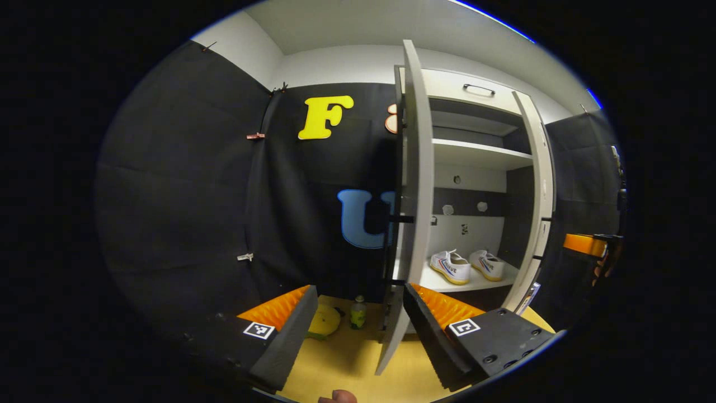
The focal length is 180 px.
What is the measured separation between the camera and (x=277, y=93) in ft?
2.999

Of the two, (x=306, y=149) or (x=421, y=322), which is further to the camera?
(x=306, y=149)

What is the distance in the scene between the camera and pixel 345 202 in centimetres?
87.1

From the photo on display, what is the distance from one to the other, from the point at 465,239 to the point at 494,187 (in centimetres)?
29.7

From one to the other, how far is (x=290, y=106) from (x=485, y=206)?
4.050 ft

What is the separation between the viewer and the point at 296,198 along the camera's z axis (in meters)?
0.885

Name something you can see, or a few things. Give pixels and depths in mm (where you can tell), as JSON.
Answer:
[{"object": "shoe cabinet", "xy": [475, 151], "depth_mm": 450}, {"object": "floor", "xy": [347, 357]}]

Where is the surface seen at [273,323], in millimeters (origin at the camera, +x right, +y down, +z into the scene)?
(-50, 82, 74)

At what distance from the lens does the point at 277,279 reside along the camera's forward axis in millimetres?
855

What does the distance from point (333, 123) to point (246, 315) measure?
997 mm

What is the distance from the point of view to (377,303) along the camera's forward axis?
0.856 m

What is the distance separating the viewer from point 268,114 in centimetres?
89.6

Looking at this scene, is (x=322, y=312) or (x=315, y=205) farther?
(x=315, y=205)

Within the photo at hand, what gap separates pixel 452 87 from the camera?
1.251 feet

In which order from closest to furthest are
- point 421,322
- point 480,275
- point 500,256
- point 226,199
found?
point 421,322, point 480,275, point 500,256, point 226,199

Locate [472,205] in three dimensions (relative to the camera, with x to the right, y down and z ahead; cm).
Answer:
(49.1, 1.6, 64.5)

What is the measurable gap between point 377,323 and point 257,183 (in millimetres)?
965

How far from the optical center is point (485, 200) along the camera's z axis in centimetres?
63.3
